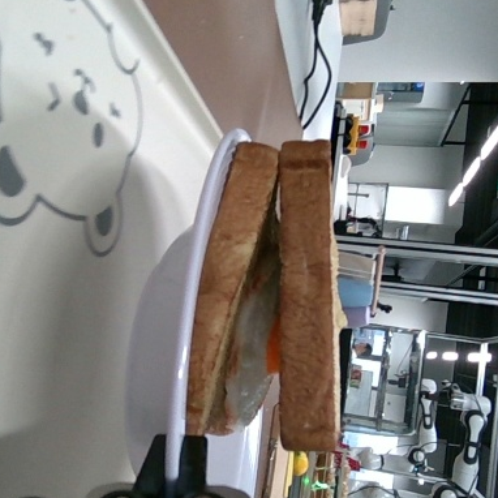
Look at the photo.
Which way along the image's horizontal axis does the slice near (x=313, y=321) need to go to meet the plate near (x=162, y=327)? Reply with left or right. left
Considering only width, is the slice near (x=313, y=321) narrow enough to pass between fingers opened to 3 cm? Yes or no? yes
